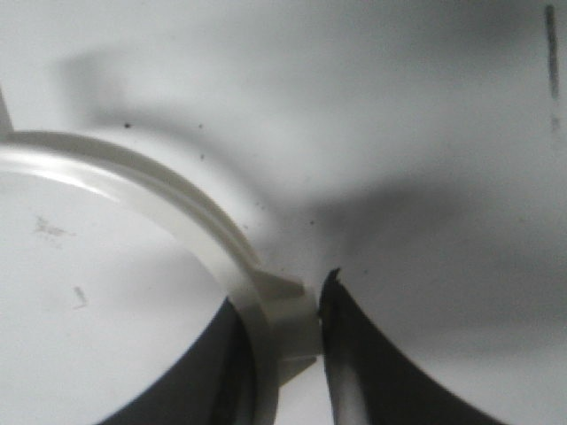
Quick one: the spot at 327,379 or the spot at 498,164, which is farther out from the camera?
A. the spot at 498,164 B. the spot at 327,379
A. the spot at 498,164
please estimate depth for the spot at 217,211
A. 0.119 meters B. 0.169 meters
A. 0.119 meters
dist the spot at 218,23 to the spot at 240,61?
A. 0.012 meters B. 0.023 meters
A. 0.012 meters
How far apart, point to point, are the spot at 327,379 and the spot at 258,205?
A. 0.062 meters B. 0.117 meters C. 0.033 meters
A. 0.062 meters
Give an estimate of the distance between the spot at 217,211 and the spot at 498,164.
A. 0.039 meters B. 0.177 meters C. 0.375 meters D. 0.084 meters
D. 0.084 meters
